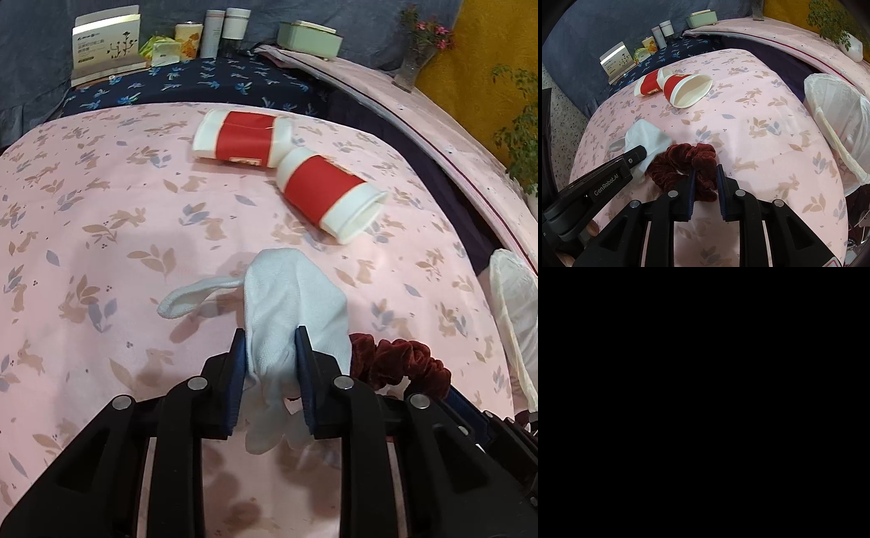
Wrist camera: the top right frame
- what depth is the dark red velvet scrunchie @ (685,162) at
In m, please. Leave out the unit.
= 0.118
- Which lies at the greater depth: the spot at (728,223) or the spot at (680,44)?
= spot at (680,44)
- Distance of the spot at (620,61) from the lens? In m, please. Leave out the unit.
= 0.604
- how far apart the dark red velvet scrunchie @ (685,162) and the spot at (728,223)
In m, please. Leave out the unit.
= 0.077
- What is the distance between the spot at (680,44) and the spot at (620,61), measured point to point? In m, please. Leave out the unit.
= 0.430
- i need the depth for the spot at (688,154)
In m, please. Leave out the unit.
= 0.117
